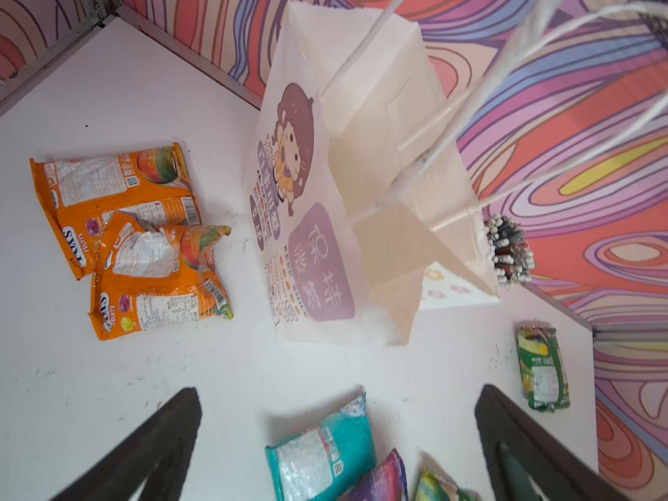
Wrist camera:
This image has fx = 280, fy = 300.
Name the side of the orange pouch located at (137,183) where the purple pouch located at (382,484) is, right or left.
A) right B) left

A

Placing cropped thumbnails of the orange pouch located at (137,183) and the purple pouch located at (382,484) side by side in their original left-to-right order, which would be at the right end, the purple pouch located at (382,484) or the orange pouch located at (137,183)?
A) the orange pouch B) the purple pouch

B

